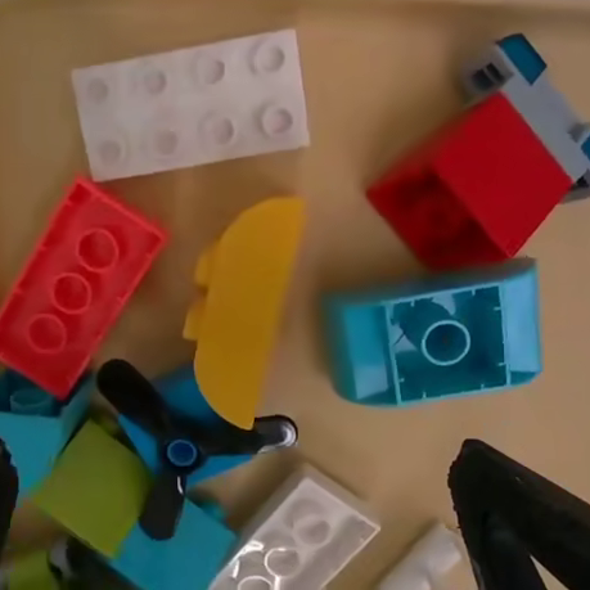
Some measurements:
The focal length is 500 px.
Operator: If the photo were rotated 90 degrees clockwise, which would be further right: the white brick seen at [192, 102] or the black propeller? Return JSON.
Robot: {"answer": "the white brick"}
Operator: Listing them left to right as the camera sees them, which should I name first, the red brick seen at [71, 288] or the black propeller? Return JSON.
Robot: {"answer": "the red brick"}
Operator: Shifting the red brick seen at [71, 288] which way, left or right in the camera view, would widen the horizontal gap between it and the white brick seen at [192, 102]? Return JSON.
Robot: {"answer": "left"}
Operator: Does a rightward nudge carry the black propeller away from the centre or toward the centre of the image? Return JSON.
Robot: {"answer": "toward the centre"}
